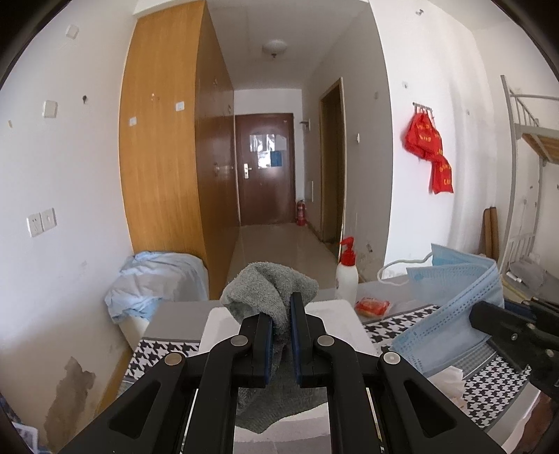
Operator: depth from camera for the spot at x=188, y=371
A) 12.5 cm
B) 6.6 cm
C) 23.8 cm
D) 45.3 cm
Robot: B
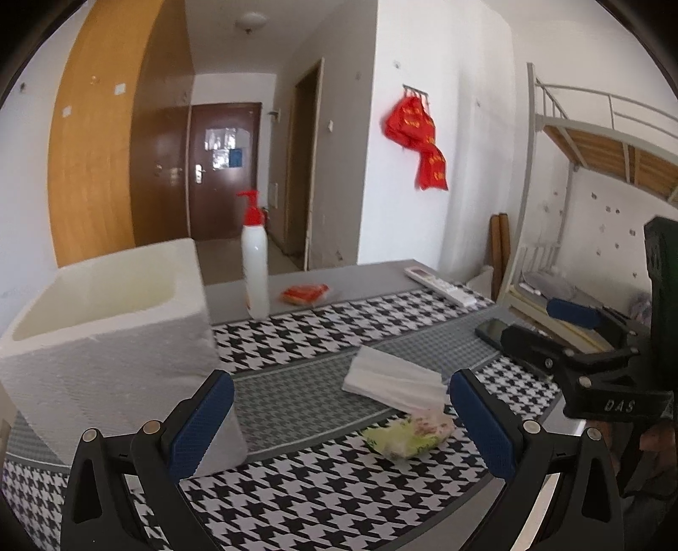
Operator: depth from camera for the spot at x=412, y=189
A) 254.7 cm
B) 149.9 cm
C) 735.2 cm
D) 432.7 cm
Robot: B
